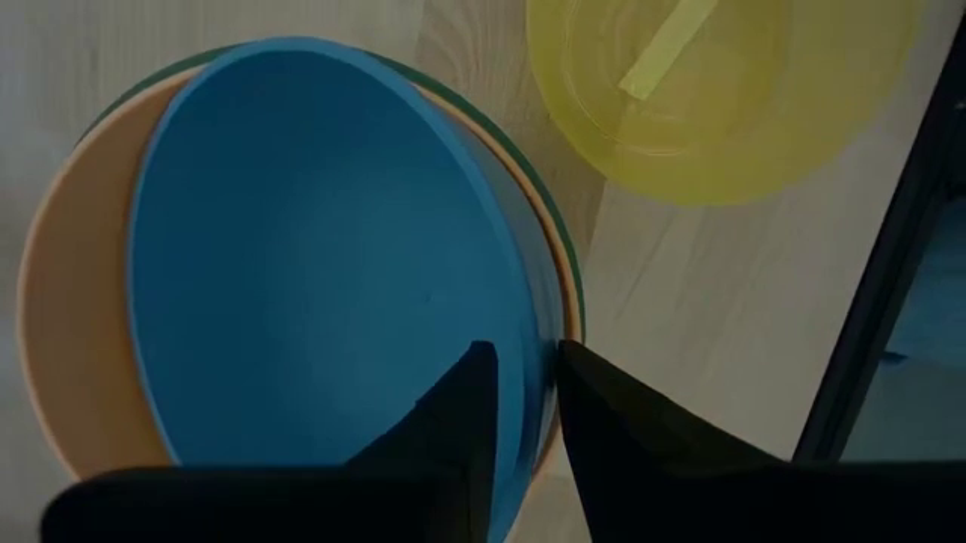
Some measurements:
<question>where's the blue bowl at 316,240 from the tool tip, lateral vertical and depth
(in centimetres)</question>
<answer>Relative to the jaws and in their own frame, the blue bowl at 316,240 is 6.4 cm left, 1.3 cm up and 5.3 cm forward.</answer>
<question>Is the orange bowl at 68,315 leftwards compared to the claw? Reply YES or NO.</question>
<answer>YES</answer>
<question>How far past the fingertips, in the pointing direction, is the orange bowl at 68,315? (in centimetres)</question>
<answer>Measured along the approach axis, the fingertips are short of the orange bowl at 68,315 by 4.1 cm.</answer>
